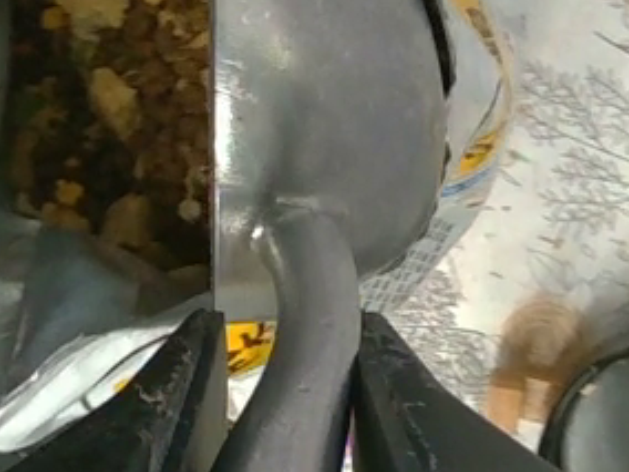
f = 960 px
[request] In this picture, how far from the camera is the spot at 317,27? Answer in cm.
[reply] 15.7 cm
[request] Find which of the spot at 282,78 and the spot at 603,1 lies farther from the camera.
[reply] the spot at 603,1
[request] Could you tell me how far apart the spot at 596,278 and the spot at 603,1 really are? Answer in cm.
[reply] 12.6 cm
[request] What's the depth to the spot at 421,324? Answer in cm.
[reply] 46.5 cm
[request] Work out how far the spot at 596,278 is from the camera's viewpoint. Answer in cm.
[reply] 44.2 cm
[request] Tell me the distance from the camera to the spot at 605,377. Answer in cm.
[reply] 41.7 cm
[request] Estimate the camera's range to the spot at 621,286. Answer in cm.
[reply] 44.0 cm
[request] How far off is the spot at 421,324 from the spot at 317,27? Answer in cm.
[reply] 32.1 cm
